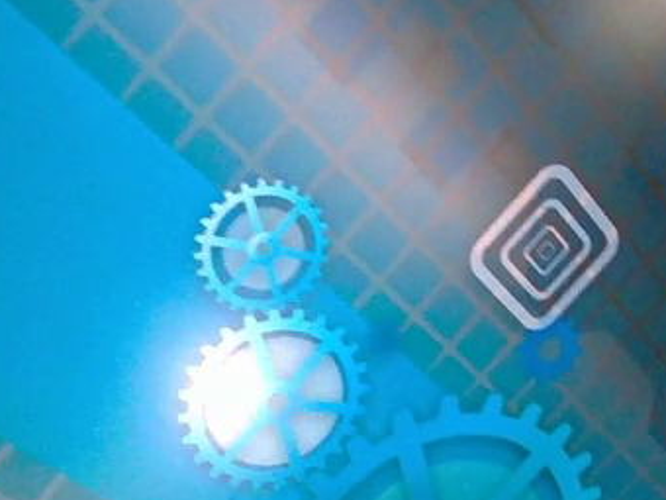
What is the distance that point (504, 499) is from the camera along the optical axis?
0.569 m

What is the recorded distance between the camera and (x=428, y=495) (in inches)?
21.34

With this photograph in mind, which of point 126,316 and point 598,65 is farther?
point 598,65

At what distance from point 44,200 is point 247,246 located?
0.380ft

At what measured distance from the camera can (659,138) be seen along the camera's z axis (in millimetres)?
531

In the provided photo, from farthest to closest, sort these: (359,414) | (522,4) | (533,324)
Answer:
1. (533,324)
2. (359,414)
3. (522,4)

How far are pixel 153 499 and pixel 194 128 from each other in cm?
23.0

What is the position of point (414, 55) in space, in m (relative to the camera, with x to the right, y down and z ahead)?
(0.046, -0.110, 0.454)

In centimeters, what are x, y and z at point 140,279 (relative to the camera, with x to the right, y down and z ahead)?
(-10.9, 1.7, 42.7)

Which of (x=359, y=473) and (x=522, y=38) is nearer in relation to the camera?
(x=522, y=38)

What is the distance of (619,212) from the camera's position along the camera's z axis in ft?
1.758

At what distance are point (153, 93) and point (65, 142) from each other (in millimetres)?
53

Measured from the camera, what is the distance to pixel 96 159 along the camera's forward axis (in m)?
0.402

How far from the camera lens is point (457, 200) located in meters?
0.489

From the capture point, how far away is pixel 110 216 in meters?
0.412

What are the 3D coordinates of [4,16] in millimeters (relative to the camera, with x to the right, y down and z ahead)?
(-159, -112, 370)

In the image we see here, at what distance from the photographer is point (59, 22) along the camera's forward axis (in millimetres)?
380

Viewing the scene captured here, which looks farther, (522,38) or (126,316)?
(522,38)

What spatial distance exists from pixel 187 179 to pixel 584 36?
26.0 cm

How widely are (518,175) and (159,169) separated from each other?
0.228 m

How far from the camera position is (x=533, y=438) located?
563mm

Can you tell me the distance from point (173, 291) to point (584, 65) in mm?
290

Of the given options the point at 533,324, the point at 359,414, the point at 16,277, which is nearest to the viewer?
the point at 16,277
